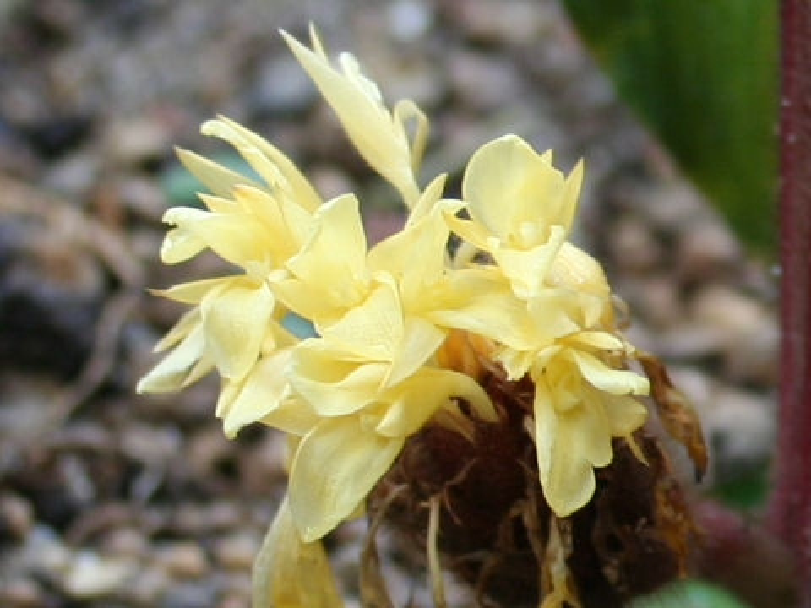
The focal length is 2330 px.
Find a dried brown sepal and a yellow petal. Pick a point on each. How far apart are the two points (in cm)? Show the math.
Dried brown sepal: at (676, 412), depth ≈ 22.8 cm
Yellow petal: at (362, 115), depth ≈ 23.1 cm
Offset in the image plane ≈ 4.3 cm
Depth offset = 23.1 - 22.8 = 0.3 cm
Straight-line distance = √(offset in the image plane² + depth offset²) = √(4.3² + 0.3²) = 4.3 cm
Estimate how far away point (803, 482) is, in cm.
27.7
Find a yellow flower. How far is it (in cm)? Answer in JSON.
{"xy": [372, 379], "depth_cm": 21.0}
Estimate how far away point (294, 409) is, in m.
0.22
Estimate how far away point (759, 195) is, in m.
0.32
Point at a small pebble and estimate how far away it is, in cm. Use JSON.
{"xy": [97, 575], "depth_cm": 31.0}
